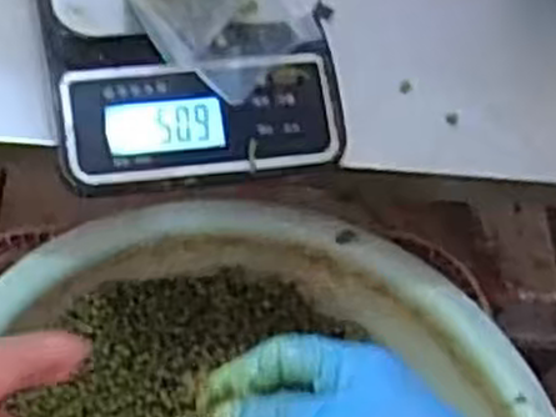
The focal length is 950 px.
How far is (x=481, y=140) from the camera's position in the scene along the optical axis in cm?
55.0

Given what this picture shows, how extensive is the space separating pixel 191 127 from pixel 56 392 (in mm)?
200

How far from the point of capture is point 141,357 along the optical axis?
0.611 metres

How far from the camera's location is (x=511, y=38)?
1.934ft

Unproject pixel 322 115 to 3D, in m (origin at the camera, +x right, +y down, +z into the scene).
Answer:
(0.023, -0.050, 0.515)

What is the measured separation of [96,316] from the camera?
0.612 metres

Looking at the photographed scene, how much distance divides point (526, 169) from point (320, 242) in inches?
5.62

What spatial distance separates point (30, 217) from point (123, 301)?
38.7cm

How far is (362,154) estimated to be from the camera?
535 mm

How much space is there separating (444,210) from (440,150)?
1.639ft

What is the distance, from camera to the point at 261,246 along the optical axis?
636mm

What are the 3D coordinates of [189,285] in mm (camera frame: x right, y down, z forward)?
(-61, 53, 648)

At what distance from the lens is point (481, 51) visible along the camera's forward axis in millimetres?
583

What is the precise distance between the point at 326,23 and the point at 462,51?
0.266 ft

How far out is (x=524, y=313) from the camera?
77.6cm

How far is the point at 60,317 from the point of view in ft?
1.987

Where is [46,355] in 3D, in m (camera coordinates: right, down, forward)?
(-0.095, 0.061, 0.382)
